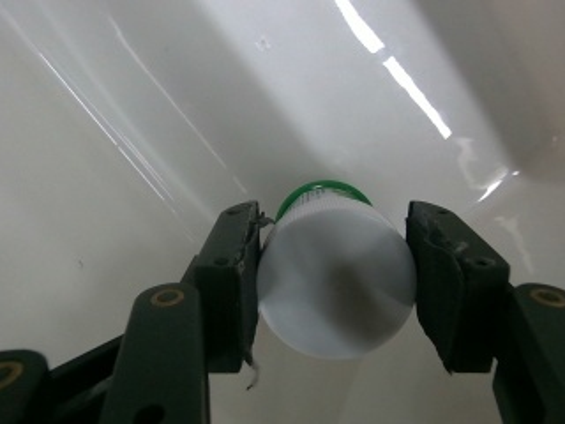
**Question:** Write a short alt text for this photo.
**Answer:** Black gripper holding a round-topped white object

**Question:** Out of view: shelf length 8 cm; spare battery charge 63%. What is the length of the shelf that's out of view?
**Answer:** The shelf is 8 cm long.

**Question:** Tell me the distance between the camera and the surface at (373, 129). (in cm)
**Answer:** 15.6

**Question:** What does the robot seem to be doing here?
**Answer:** Gripping an item over a sink or basin

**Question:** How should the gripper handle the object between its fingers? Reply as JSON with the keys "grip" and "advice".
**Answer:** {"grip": "gentle but firm", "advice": "Hold it evenly from both sides and lift slowly so it doesn't slip."}

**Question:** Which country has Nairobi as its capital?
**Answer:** Kenya

